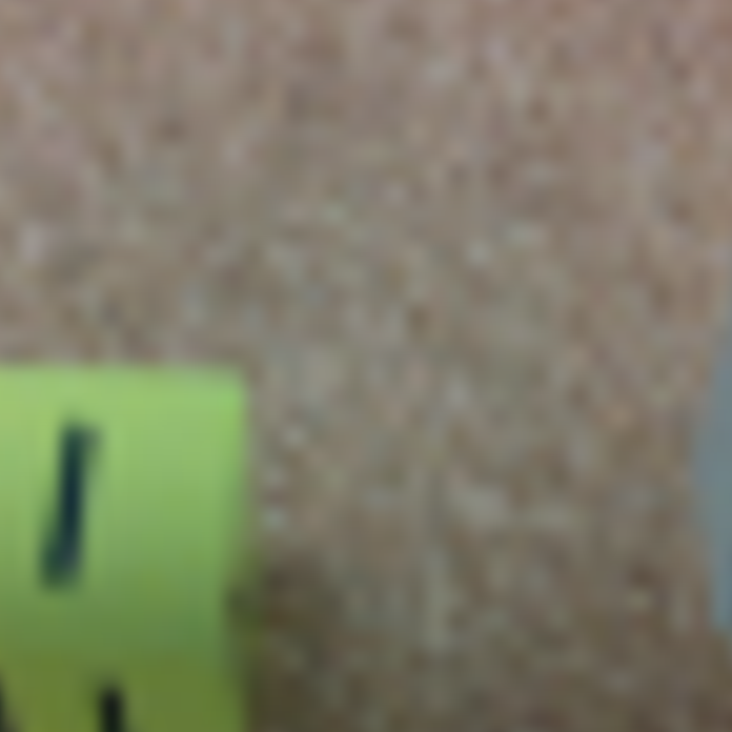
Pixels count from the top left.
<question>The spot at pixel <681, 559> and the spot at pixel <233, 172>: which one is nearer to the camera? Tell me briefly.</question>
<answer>the spot at pixel <681, 559></answer>
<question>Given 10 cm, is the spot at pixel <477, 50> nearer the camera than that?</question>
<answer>no</answer>
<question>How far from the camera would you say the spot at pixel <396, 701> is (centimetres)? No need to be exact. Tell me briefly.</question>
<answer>The depth is 23 cm.</answer>
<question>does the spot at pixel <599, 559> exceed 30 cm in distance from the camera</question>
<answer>no</answer>
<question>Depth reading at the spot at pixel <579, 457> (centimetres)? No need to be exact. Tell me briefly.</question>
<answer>It's 26 cm away.</answer>
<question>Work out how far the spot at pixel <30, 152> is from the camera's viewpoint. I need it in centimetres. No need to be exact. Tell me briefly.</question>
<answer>That's 29 cm.</answer>
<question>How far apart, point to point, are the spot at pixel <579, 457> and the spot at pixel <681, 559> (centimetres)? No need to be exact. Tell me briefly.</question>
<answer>2 cm or so.</answer>
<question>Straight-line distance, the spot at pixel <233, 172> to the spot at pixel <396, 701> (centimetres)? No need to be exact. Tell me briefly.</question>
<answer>Around 9 cm, point to point.</answer>
